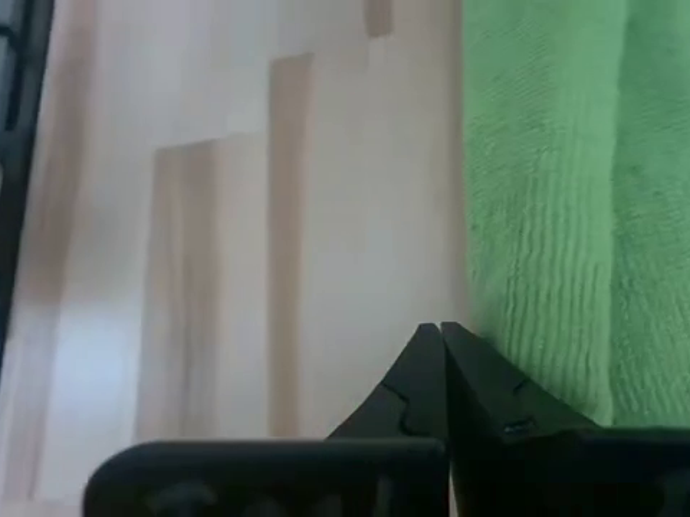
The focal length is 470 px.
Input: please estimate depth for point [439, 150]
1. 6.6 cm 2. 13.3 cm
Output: 2
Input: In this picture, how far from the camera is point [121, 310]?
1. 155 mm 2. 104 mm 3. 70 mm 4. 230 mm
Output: 1
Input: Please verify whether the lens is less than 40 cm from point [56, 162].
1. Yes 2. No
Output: 1
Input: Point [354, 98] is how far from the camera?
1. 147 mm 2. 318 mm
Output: 1
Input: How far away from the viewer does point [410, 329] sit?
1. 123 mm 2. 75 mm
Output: 1
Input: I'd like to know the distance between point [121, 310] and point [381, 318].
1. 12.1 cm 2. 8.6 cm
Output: 2
